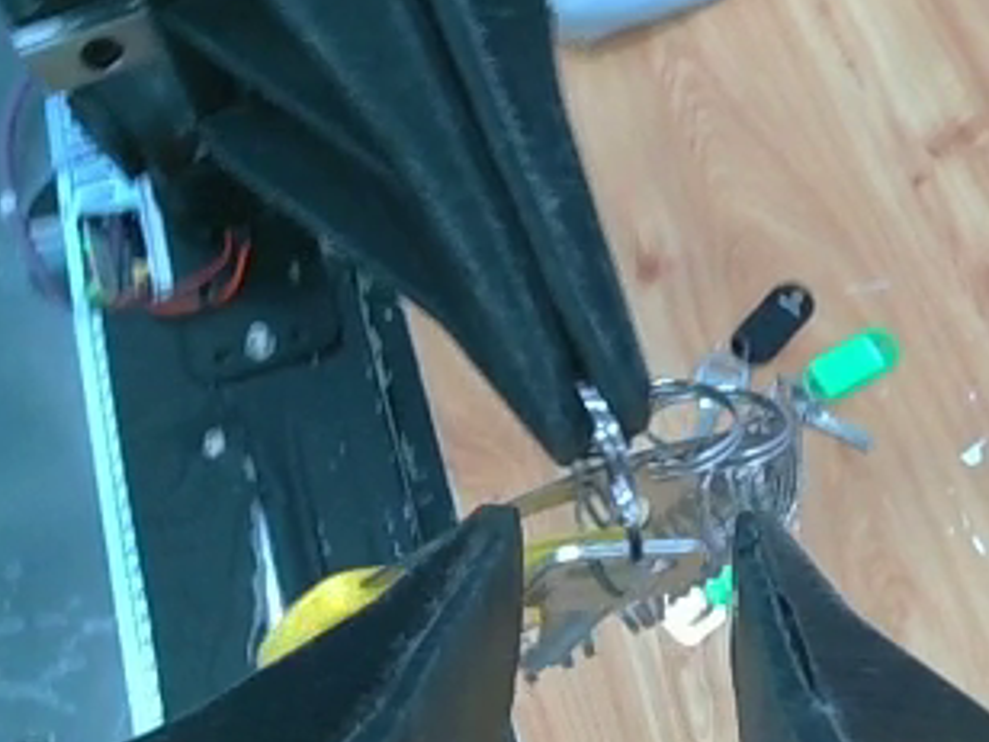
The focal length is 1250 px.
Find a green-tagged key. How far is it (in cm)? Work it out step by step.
Location: (868, 354)
Opposite edges: (806, 388), (898, 342)
Apparent size = sqrt((898 - 806)^2 + (388 - 342)^2) = 103 px
Real size: about 4.9 cm
Distance = focal length * real size / apparent size = 1250 * 4.9 / 103 = 59.5 cm
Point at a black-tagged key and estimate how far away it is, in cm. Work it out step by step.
Location: (785, 313)
Opposite edges: (737, 358), (805, 290)
Apparent size = sqrt((805 - 737)^2 + (358 - 290)^2) = 96 px
Real size: about 4.7 cm
Distance = focal length * real size / apparent size = 1250 * 4.7 / 96 = 61.2 cm
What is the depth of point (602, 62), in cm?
64.7
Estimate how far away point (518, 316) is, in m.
0.148
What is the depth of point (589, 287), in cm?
15.0
